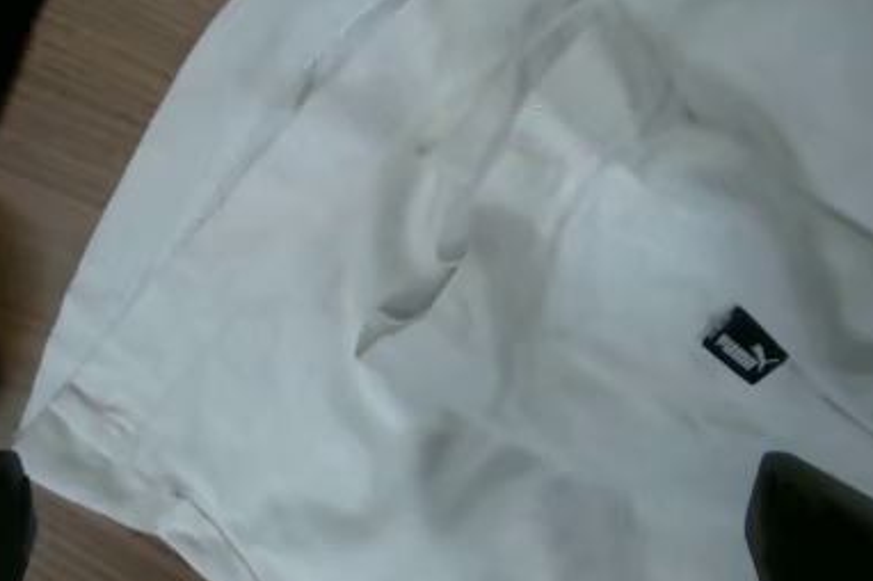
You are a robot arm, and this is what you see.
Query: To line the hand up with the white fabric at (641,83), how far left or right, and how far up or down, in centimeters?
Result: Right: 5.9 centimeters, then up: 2.5 centimeters
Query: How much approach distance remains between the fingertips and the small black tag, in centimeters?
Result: ~8.8 centimeters
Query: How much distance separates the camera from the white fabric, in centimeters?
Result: ~17.5 centimeters
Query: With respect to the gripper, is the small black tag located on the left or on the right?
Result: Right
